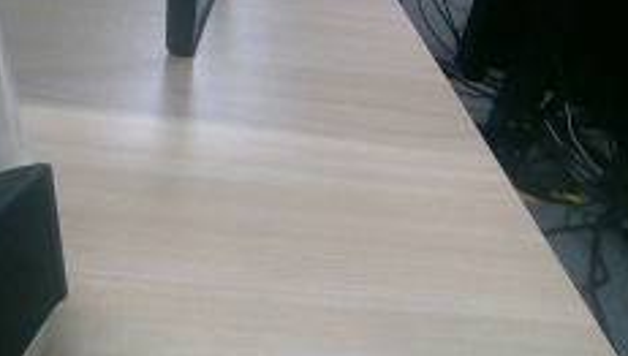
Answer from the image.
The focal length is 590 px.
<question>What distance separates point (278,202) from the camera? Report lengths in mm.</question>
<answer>187</answer>
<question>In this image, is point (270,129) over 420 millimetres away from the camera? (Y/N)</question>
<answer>N</answer>
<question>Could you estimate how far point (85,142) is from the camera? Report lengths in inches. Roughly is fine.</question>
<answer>8</answer>
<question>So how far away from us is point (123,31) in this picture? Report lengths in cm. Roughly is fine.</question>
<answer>30</answer>
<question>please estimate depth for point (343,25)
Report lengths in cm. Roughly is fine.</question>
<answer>35</answer>
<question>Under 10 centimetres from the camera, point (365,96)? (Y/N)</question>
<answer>N</answer>
